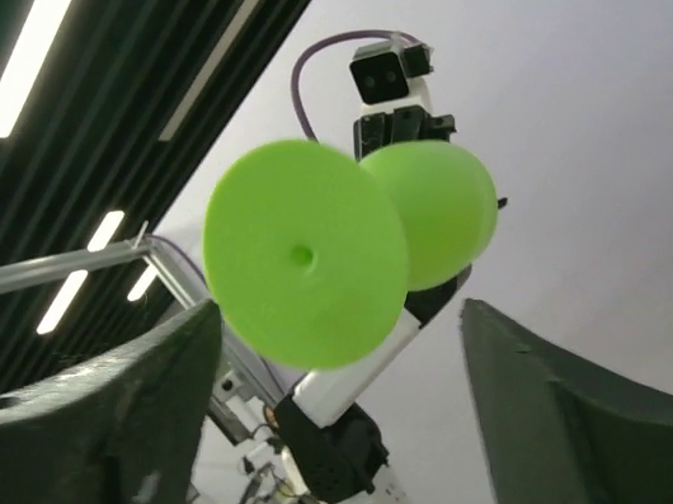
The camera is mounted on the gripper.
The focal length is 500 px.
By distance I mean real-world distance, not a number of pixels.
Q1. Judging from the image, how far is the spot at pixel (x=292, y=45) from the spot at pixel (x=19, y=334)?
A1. 305.9 cm

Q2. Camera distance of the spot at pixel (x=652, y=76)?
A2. 62.8 cm

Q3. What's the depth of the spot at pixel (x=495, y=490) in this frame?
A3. 11.7 cm

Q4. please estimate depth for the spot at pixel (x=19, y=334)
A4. 312.0 cm

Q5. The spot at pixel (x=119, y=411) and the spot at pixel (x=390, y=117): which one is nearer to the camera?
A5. the spot at pixel (x=119, y=411)

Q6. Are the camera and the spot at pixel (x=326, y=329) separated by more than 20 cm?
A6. no

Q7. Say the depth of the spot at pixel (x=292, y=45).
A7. 85.3 cm

